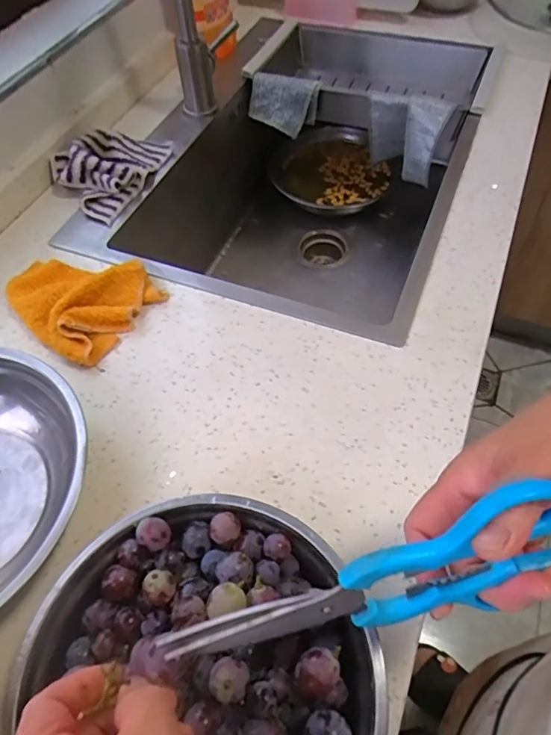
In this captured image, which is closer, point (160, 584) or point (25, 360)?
point (160, 584)

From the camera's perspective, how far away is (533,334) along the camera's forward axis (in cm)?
137.6

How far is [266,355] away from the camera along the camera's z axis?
0.492 metres

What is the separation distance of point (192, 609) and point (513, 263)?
1184 mm

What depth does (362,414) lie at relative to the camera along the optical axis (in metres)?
0.450

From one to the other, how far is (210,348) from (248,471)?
14.0 centimetres

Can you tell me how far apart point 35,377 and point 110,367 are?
8.0 cm

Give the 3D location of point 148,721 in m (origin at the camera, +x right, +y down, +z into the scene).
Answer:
(-0.052, 0.145, 0.201)

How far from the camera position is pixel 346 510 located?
0.404 meters

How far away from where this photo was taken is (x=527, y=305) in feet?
4.250

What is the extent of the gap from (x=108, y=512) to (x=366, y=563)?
26.5 centimetres

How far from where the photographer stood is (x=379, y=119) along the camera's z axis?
0.746m

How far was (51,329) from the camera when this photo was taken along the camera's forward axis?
49.0cm

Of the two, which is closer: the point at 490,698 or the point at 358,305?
the point at 490,698

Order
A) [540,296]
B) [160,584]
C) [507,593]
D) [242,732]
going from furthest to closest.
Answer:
[540,296] → [160,584] → [242,732] → [507,593]

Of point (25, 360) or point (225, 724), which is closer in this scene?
point (225, 724)

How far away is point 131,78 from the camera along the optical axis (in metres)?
0.730

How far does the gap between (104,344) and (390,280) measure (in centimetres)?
51.7

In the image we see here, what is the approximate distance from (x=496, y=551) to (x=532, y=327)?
51.87 inches

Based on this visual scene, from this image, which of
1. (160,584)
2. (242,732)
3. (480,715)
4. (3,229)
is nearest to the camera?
(242,732)

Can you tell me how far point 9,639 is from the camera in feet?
1.193

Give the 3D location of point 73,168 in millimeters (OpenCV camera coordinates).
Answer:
(-252, -248, 613)

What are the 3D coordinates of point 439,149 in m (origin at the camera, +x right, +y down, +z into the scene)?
(0.304, -0.405, 0.910)
